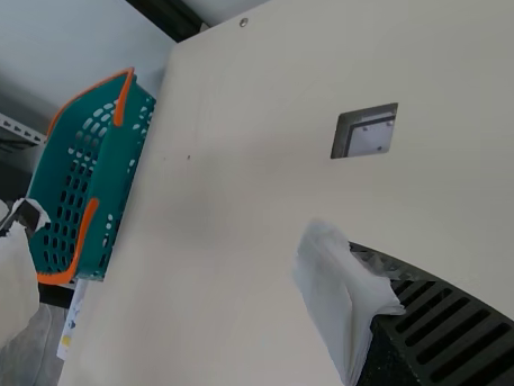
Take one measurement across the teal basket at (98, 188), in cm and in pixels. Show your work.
Actual size ~ 38.7 cm
Opposite edges: (52, 284), (112, 75)
Size in the image = sqrt((112 - 52)**2 + (284 - 75)**2) = 217 px
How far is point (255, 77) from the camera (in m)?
0.567
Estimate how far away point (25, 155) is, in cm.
135.2
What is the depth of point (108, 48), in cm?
91.2
